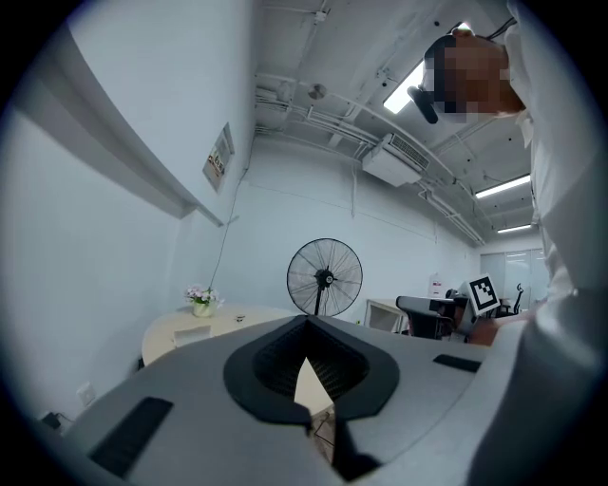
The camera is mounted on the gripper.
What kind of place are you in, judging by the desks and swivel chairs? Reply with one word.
Office
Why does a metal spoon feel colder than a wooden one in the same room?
Metal conducts heat away from your hand faster than wood does.
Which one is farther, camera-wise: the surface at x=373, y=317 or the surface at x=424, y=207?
The surface at x=424, y=207.
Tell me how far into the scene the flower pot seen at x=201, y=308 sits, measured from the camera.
~2.2ft.
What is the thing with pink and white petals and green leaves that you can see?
It is a bunch of flowers in a pot.
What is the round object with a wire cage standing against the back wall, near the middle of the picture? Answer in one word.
Fan
